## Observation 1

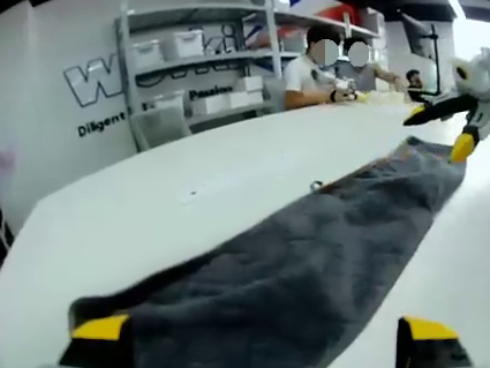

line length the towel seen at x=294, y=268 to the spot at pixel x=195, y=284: 9.0 cm
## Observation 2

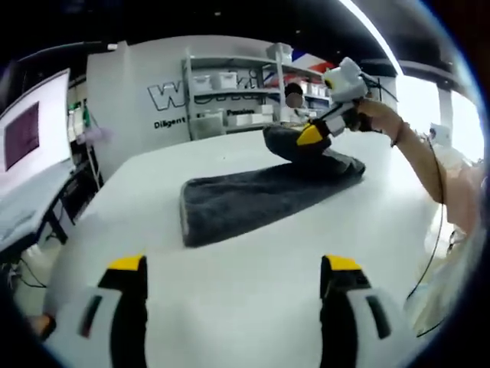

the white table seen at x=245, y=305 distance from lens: 12.0 cm
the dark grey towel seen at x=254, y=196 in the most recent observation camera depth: 27.8 cm
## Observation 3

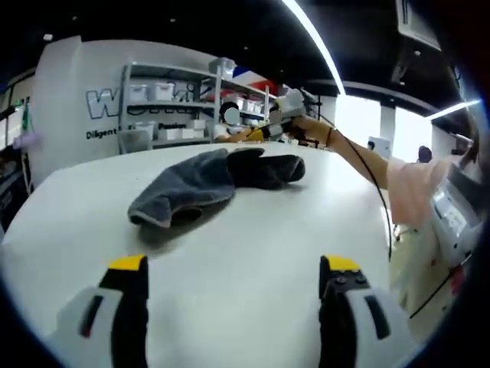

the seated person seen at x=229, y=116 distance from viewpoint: 172.7 cm
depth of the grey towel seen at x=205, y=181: 32.8 cm
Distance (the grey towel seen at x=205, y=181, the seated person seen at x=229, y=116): 159.5 cm
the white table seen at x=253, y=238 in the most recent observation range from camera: 22.1 cm
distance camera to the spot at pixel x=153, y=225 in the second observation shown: 24.4 cm
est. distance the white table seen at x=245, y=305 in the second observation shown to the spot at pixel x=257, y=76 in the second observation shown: 340.2 cm
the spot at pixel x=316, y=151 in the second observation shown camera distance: 28.7 cm
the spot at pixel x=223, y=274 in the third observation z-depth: 15.6 cm
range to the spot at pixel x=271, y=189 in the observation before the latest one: 29.3 cm
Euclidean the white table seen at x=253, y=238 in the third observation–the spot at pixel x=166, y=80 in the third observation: 295.1 cm
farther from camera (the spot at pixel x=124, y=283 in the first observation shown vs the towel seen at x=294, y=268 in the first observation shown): the spot at pixel x=124, y=283 in the first observation shown
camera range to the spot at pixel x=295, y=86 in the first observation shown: 140.7 cm
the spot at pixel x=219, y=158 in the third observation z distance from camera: 34.8 cm
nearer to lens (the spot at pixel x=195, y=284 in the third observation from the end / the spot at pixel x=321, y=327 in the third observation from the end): the spot at pixel x=321, y=327 in the third observation from the end
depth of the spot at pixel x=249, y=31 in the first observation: 272.5 cm
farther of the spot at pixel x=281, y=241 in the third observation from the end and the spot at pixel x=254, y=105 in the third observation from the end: the spot at pixel x=254, y=105 in the third observation from the end
